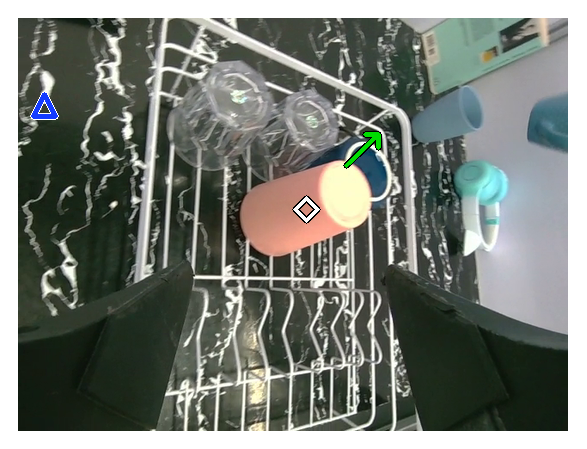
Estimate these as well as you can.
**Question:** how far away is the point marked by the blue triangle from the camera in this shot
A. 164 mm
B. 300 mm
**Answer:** B

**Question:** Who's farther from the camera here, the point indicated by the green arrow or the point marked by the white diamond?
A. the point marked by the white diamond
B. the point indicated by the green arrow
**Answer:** B

